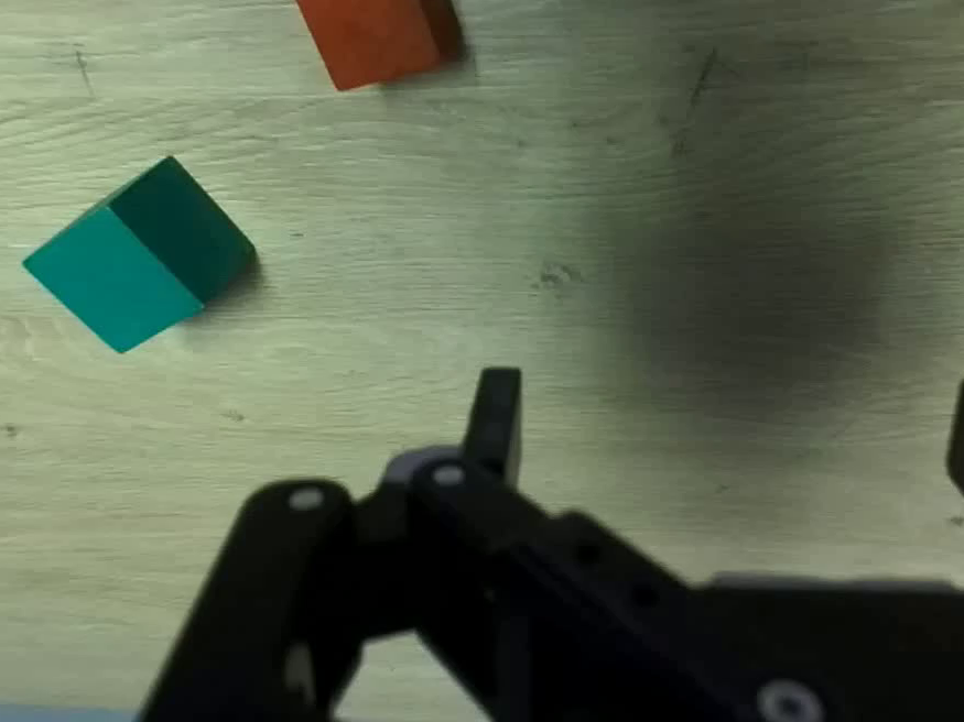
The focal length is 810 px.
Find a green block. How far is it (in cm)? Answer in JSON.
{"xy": [153, 250], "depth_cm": 30.9}
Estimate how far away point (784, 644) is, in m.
0.088
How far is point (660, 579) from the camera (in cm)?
9.0
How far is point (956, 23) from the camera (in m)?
0.285
